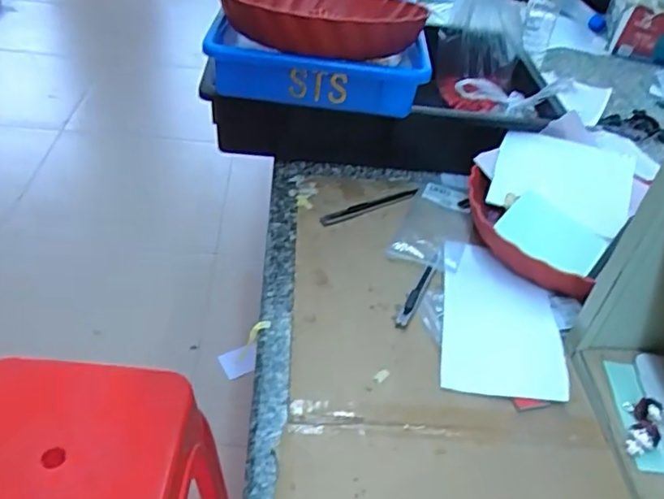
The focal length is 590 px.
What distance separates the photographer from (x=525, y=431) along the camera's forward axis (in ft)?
1.536

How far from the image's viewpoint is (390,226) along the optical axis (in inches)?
25.55

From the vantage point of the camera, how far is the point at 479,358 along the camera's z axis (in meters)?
0.509

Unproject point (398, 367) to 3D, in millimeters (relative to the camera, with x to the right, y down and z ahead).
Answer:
(56, 100, 499)

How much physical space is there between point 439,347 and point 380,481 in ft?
0.451

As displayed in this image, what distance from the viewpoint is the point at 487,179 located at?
2.191 feet

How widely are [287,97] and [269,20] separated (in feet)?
0.271

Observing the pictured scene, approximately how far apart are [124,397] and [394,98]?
49.2cm

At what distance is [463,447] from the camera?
450mm

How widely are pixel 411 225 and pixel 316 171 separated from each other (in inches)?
6.07

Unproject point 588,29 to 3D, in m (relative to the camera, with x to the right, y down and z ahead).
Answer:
(0.594, -0.508, 1.361)

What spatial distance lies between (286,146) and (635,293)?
1.392 feet

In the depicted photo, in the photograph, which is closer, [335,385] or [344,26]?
[335,385]

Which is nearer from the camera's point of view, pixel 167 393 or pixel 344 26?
pixel 344 26

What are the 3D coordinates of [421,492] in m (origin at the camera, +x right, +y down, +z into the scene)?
(0.064, 0.173, 0.418)

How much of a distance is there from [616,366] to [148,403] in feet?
1.757

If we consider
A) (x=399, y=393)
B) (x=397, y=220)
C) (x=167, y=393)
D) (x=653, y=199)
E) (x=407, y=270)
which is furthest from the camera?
(x=167, y=393)

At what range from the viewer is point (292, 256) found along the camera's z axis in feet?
1.996

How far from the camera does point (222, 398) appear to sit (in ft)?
4.436

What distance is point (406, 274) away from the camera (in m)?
0.588

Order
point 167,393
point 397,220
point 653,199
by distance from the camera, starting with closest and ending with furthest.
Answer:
point 653,199 < point 397,220 < point 167,393

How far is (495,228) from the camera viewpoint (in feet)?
1.965

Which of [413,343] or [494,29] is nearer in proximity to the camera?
[413,343]
